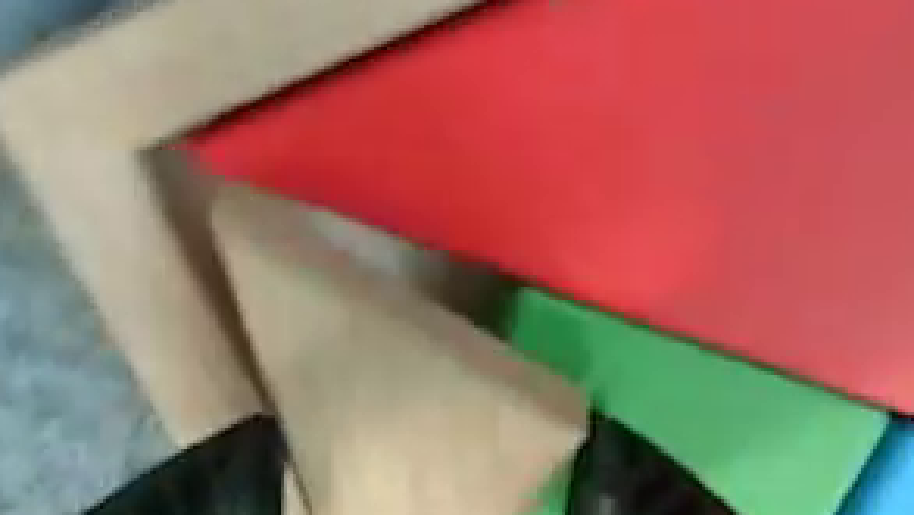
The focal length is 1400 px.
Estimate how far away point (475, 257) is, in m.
0.116
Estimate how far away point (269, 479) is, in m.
0.119
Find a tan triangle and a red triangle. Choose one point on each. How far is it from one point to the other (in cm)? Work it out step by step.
Tan triangle: pixel (428, 435), depth ≈ 11.6 cm
Red triangle: pixel (781, 135), depth ≈ 11.2 cm
Gap in the image plane ≈ 3.7 cm
Depth gap = 11.6 − 11.2 = 0.4 cm
Total distance = √(gap in the image plane² + depth gap²) = √(3.7² + 0.4²) = 3.7 cm
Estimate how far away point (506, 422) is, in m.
0.114
